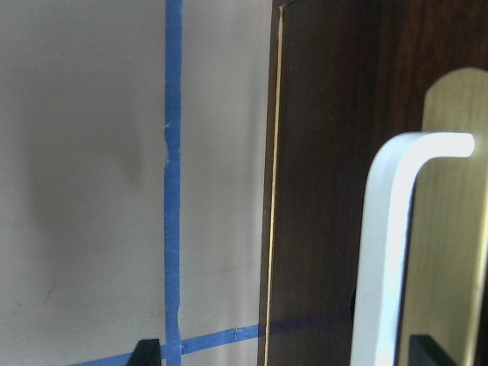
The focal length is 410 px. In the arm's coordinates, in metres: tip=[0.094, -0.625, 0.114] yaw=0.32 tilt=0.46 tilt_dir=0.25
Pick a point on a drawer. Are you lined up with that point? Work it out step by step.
Drawer: pixel (318, 207)
Spot straight below the gripper: (190, 266)
Gap right in the picture ~ 0.053 m
Gap up in the picture ~ 0.043 m
Picture right, in the arm's axes = (cos(yaw), sin(yaw)) = (cos(0.32), sin(0.32)) = (0.949, 0.315)
Picture up, in the arm's axes = (-sin(yaw), cos(yaw)) = (-0.315, 0.949)
Move = gap right * picture right + gap up * picture up = 0.053 * (0.949, 0.315) + 0.043 * (-0.315, 0.949) = (0.037, 0.058) m
Goal = tip + move = (0.094, -0.625) + (0.037, 0.058) = (0.131, -0.567) m
Distance to move = sqrt(0.037**2 + 0.058**2) = 0.069 m
Lined up (within 0.02 m)? 0.069 >= 0.02, so no
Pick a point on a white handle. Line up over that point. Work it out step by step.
White handle: pixel (379, 278)
Spot straight below the gripper: (190, 266)
Gap right in the picture ~ 0.017 m
Gap up in the picture ~ 0.035 m (measured in the arm's xy plane; from this camera angle, the point appears below the landing spot)
Picture right, in the arm's axes = (cos(yaw), sin(yaw)) = (cos(0.32), sin(0.32)) = (0.949, 0.315)
Picture up, in the arm's axes = (-sin(yaw), cos(yaw)) = (-0.315, 0.949)
Move = gap right * picture right + gap up * picture up = 0.017 * (0.949, 0.315) + 0.035 * (-0.315, 0.949) = (0.005, 0.039) m
Goal = tip + move = (0.094, -0.625) + (0.005, 0.039) = (0.099, -0.586) m
Distance to move = sqrt(0.005**2 + 0.039**2) = 0.039 m
Lined up before the move (within 0.02 m)? 0.039 >= 0.02, so no
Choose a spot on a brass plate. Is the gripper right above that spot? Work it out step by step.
Brass plate: pixel (463, 251)
Spot straight below the gripper: (190, 266)
Gap right in the picture ~ 0.042 m
Gap up in the picture ~ 0.043 m
Picture right, in the arm's axes = (cos(yaw), sin(yaw)) = (cos(0.32), sin(0.32)) = (0.949, 0.315)
Picture up, in the arm's axes = (-sin(yaw), cos(yaw)) = (-0.315, 0.949)
Move = gap right * picture right + gap up * picture up = 0.042 * (0.949, 0.315) + 0.043 * (-0.315, 0.949) = (0.026, 0.054) m
Goal = tip + move = (0.094, -0.625) + (0.026, 0.054) = (0.120, -0.571) m
Distance to move = sqrt(0.026**2 + 0.054**2) = 0.060 m
Lined up (within 0.02 m)? 0.060 >= 0.02, so no
